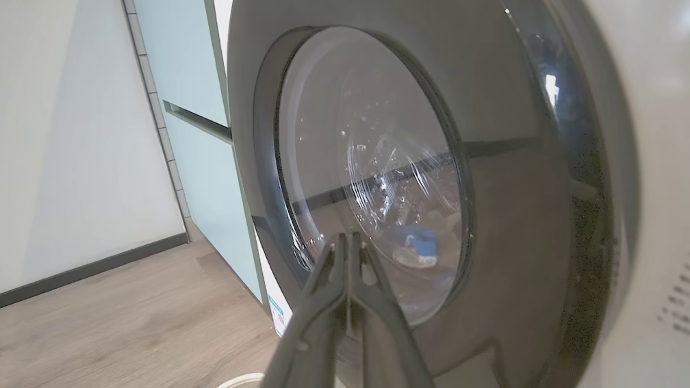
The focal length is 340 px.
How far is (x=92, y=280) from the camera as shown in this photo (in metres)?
0.960

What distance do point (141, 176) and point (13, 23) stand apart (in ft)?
1.597

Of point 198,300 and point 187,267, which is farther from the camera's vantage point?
point 187,267

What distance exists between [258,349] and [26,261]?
2.444ft

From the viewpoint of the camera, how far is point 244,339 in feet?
2.500

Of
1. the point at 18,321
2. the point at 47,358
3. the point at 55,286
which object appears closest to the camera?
the point at 47,358

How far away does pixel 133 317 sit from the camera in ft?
2.712

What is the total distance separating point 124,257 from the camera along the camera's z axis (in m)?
1.082

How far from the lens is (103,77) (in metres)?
0.959

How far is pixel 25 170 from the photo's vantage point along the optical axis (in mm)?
871

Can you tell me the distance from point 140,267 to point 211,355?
0.458 m

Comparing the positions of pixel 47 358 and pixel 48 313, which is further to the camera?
pixel 48 313

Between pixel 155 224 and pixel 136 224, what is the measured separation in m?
0.056

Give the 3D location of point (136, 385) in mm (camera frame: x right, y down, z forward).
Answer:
(-420, 386, 660)

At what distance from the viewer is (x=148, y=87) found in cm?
104.9

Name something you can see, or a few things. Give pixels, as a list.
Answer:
- door [503, 159]

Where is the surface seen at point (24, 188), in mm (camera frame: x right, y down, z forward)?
(-859, -15, 880)

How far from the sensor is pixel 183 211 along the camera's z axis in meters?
1.199
